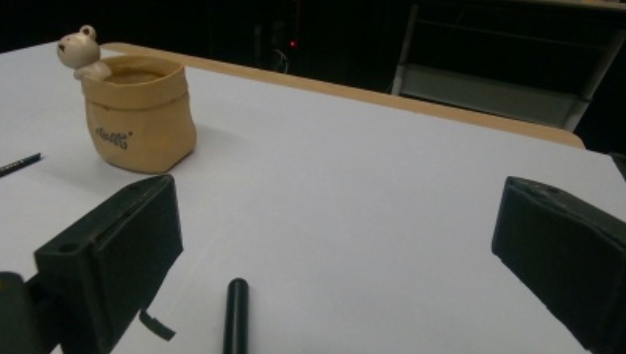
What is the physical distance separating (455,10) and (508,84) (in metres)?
0.392

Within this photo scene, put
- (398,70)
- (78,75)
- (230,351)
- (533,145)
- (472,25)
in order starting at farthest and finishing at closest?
1. (398,70)
2. (472,25)
3. (533,145)
4. (78,75)
5. (230,351)

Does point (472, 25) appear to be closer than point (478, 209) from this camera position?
No

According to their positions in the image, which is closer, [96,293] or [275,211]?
[96,293]

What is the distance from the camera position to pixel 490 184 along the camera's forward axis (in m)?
0.289

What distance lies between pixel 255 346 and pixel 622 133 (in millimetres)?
2139

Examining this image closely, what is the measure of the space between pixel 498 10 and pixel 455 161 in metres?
0.837

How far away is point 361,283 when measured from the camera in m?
0.200

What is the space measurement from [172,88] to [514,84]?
5.168 feet

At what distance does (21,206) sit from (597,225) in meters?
0.316

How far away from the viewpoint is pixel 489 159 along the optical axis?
1.057 feet

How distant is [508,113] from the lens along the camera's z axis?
1521 millimetres

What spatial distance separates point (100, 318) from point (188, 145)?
246 millimetres

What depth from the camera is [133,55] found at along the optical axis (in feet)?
0.931

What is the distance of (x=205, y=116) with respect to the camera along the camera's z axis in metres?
0.372

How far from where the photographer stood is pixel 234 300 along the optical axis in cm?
17.2

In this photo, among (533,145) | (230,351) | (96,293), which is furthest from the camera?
(533,145)

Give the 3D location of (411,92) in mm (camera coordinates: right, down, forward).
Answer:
(475, -407, 1650)

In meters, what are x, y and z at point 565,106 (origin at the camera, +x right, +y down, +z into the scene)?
(1.046, -0.290, 1.410)

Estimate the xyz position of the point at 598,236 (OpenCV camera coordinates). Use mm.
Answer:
(53, 11, 63)

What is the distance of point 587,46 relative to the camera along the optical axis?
124.6 centimetres

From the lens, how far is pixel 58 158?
290 millimetres

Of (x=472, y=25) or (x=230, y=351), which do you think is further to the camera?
(x=472, y=25)
